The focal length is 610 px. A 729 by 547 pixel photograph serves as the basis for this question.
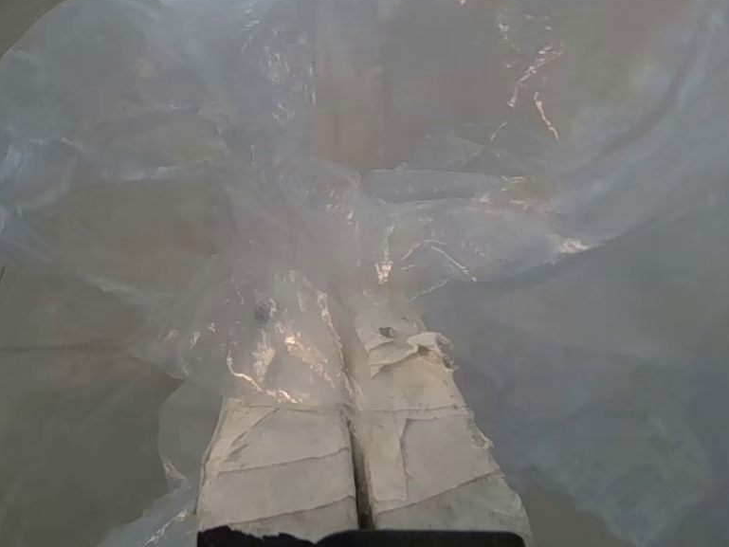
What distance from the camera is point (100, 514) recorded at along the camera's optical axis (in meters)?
0.71

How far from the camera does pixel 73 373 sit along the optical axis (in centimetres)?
83.4

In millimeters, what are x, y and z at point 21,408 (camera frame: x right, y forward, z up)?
(-478, 794, -188)

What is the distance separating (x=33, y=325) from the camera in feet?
2.90

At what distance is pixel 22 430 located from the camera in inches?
30.48

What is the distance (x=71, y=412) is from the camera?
0.80 metres

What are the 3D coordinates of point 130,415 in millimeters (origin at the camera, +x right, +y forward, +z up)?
(-319, 798, -194)

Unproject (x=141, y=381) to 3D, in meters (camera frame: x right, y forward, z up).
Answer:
(-0.315, 0.832, -0.153)

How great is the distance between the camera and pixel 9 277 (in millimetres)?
932

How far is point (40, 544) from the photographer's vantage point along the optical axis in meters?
0.69

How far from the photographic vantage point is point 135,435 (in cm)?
78.1

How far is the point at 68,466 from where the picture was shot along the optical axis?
746 millimetres
